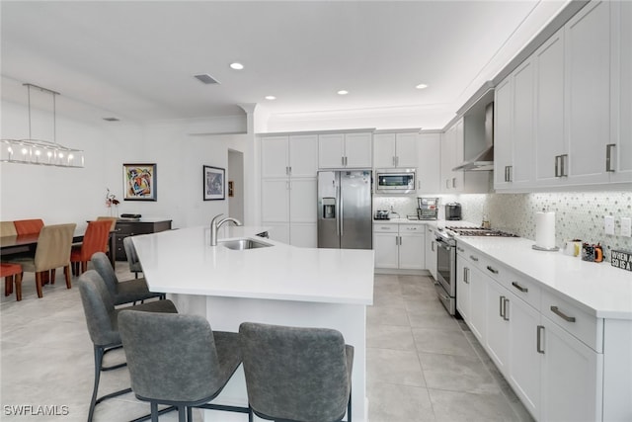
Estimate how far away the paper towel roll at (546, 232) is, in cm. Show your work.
Edges: (546, 211), (546, 249)
Physical span ≈ 29.8 cm
Span in pixels = 249 - 211 = 38 px
Focal length ≈ 310 px
Distance from the camera = focal length × physical span / span in pixels = 310 × 29.8 / 38 = 243.1 cm
